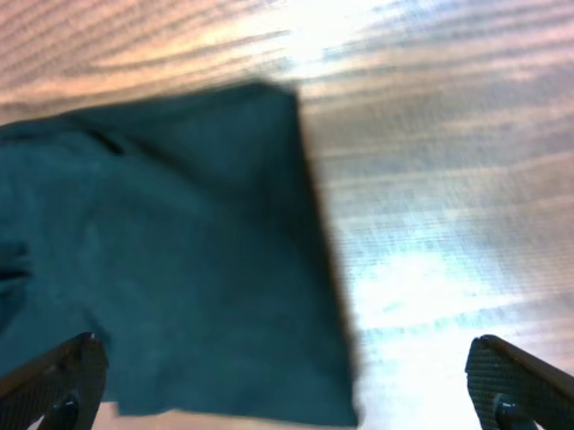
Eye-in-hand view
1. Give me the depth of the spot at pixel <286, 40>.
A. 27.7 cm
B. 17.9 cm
B
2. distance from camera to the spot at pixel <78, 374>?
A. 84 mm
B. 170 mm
A
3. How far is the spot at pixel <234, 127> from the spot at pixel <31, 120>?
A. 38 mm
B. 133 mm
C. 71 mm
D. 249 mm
B
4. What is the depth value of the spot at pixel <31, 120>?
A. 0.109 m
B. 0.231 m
B
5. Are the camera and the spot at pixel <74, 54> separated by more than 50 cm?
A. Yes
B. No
B
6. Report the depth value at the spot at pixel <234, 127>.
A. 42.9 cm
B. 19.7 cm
B
